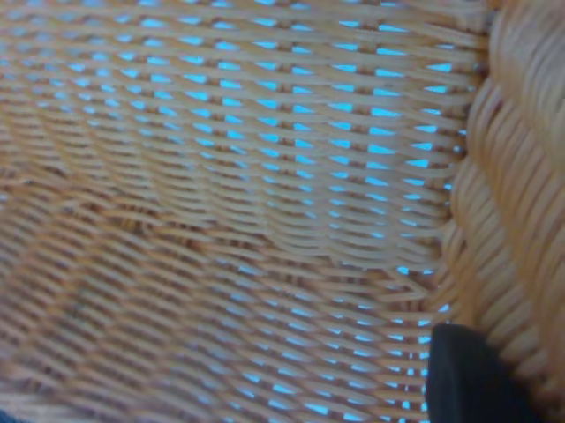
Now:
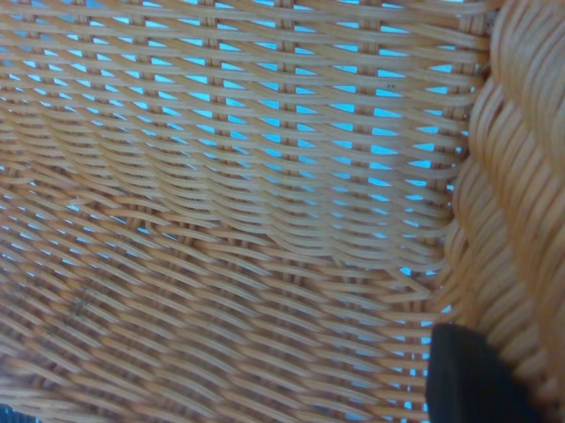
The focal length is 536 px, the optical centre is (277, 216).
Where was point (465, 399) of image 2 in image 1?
on the gripper
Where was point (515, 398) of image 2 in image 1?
on the gripper
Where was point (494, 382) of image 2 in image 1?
on the gripper
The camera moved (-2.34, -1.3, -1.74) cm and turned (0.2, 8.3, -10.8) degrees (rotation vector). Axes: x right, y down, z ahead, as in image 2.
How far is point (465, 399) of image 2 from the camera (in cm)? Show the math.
In image 1: it moves with the camera, so can't triangulate
Depth: about 9.1 cm
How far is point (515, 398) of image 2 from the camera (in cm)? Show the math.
In image 1: it moves with the camera, so can't triangulate
Depth: about 9.1 cm
